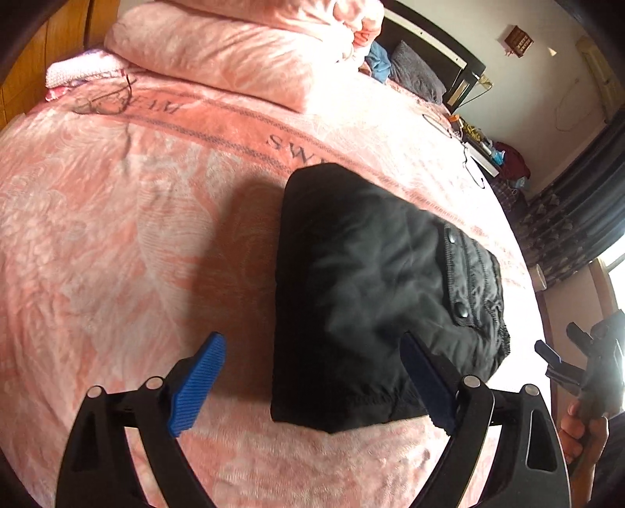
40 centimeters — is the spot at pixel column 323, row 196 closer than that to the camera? yes
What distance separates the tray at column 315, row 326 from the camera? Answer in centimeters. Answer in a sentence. I can't find the tray in this picture.
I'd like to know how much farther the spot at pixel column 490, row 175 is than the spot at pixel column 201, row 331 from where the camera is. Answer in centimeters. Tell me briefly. About 123.7 centimeters.
